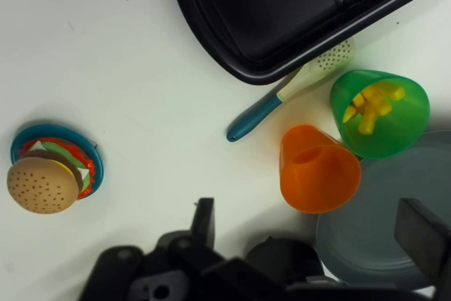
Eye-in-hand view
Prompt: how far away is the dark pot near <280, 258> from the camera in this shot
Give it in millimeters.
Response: 419 millimeters

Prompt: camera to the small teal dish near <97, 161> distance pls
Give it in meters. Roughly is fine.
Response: 0.38 meters

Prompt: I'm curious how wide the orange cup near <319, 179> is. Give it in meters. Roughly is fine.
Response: 0.08 meters

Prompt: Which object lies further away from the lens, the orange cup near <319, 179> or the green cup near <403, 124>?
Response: the orange cup

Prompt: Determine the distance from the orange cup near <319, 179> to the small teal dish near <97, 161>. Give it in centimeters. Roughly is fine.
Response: 25 centimeters

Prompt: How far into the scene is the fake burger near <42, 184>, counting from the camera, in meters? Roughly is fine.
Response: 0.32 meters

